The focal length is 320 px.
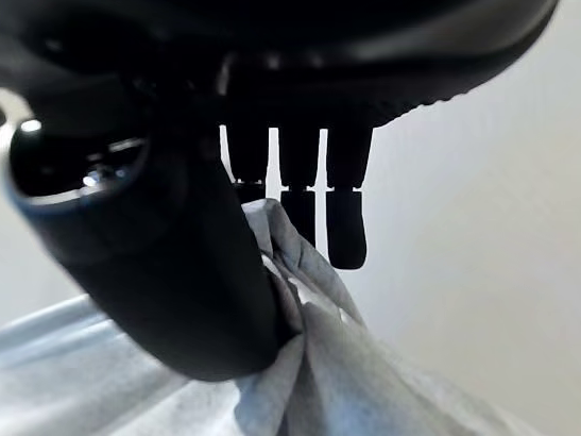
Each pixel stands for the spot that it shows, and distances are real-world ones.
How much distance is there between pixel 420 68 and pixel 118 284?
0.252ft

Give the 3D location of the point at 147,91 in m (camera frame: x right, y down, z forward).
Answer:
(-0.024, -0.021, 0.053)

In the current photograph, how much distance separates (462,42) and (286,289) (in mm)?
70

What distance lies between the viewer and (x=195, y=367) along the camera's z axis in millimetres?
80

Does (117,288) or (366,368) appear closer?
(117,288)

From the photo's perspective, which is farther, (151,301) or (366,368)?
(366,368)

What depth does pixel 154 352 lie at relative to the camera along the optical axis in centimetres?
7.5

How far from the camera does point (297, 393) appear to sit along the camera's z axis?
0.283 ft

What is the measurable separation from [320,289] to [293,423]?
4.3 cm

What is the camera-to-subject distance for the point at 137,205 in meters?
0.052

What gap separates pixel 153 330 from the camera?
2.74 inches

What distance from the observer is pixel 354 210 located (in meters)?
0.149

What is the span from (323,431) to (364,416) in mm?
11

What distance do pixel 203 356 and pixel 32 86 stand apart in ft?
0.212

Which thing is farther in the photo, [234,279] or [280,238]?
[280,238]

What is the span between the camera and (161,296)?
0.209 ft

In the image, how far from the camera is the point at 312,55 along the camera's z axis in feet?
0.203

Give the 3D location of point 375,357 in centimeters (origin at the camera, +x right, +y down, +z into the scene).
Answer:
(2.4, 4.0, 9.2)

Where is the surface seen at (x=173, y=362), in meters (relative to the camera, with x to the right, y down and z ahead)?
(-0.029, 0.036, 0.079)

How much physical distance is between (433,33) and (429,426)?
0.320 ft

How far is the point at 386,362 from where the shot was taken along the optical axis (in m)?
0.094
